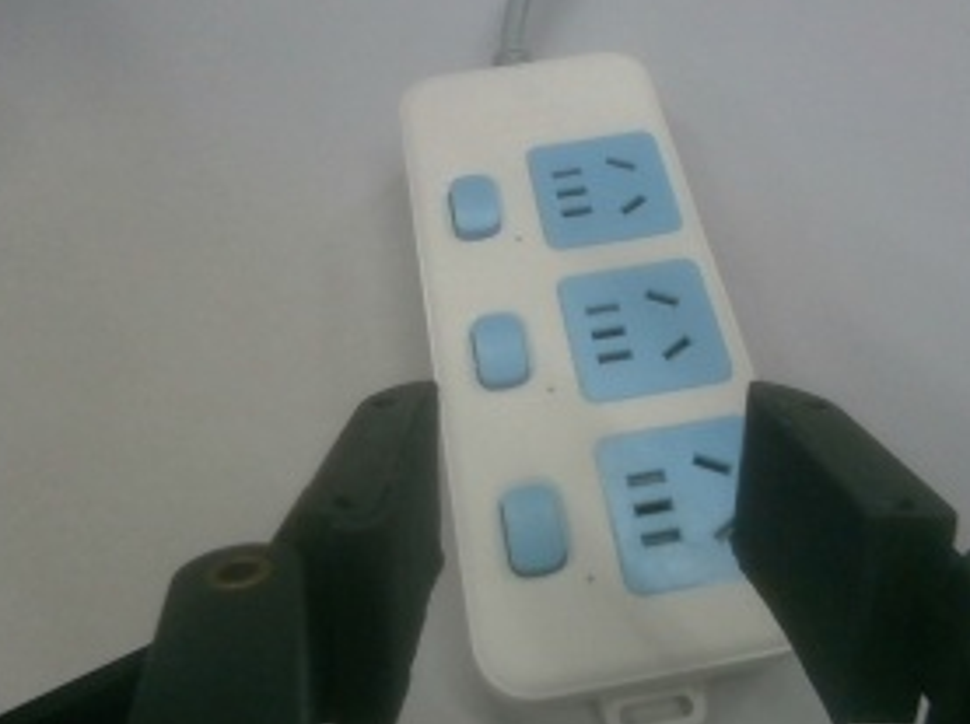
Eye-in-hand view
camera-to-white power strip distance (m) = 0.17
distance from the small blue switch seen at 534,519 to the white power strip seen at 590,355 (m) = 0.04
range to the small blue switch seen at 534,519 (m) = 0.15
